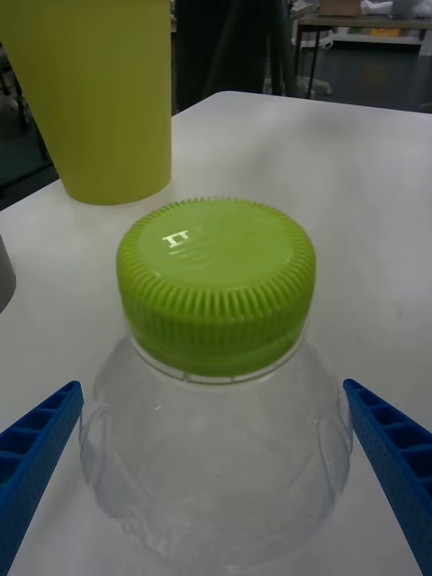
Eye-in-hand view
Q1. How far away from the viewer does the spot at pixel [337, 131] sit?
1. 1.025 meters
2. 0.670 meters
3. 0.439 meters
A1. 2

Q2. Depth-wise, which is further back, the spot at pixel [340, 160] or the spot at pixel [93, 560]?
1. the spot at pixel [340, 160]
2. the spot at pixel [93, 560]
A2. 1

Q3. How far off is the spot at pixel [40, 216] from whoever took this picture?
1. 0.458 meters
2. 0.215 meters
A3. 1

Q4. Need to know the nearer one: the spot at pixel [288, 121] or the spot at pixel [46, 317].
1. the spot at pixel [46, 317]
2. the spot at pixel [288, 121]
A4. 1

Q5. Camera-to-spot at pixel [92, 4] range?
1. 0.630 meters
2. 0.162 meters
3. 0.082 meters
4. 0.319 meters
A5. 4

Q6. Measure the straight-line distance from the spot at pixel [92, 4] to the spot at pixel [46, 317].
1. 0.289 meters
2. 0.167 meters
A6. 1

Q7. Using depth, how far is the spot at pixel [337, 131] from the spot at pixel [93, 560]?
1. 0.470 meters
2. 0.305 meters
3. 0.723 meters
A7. 3

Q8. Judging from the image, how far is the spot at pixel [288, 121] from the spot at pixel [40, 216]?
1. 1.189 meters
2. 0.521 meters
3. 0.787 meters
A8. 2

